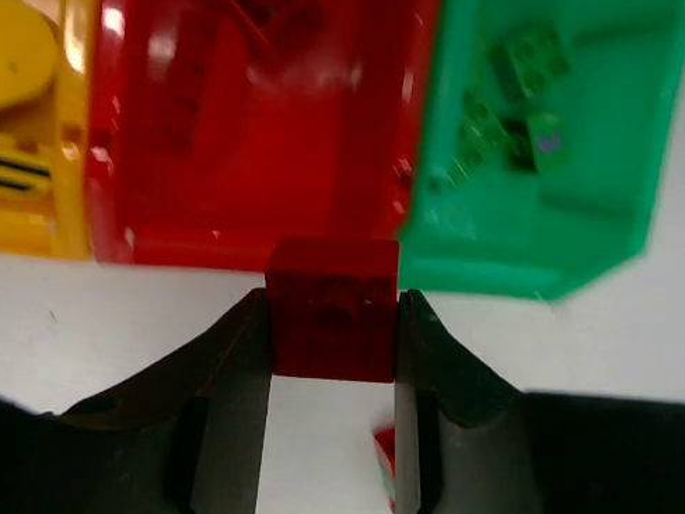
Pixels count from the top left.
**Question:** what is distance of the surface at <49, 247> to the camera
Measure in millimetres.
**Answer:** 226mm

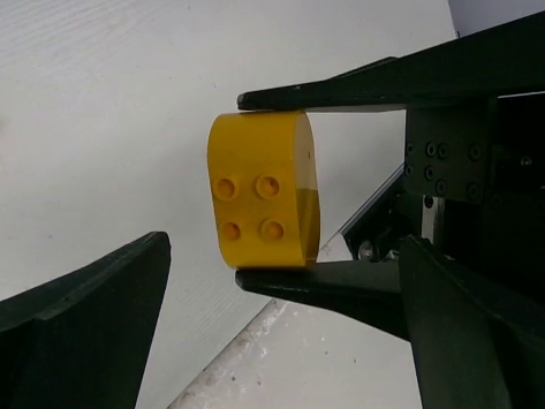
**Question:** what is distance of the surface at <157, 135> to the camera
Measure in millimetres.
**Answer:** 376mm

